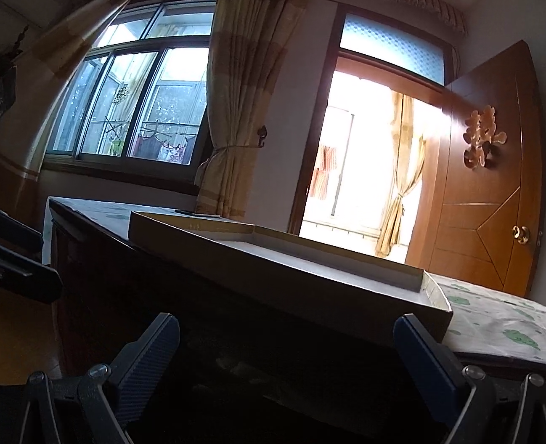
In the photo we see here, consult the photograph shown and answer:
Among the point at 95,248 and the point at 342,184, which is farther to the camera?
the point at 342,184

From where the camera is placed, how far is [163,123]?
146.8 centimetres

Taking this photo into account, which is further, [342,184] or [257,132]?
[342,184]

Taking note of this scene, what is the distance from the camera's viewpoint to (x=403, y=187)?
2.82 metres

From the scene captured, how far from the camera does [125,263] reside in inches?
9.58

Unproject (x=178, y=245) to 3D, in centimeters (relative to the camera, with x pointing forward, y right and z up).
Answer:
(20.4, -7.9, -1.9)

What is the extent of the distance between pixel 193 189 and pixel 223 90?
21.98 inches

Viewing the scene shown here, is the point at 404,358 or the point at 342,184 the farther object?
the point at 342,184

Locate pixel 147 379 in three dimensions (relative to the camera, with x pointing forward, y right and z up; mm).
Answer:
(72, -46, -55)

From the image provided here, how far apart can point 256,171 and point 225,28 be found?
91.6cm

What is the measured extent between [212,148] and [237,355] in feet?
4.25

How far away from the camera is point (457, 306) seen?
0.26 meters

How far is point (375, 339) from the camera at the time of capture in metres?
0.13

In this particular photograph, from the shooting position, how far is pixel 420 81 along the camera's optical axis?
1296 millimetres

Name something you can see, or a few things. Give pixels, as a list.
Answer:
- big window [136,103]

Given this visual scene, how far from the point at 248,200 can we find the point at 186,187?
35.1 cm

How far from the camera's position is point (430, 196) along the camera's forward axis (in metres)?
1.34

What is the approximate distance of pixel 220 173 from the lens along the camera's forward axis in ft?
4.08
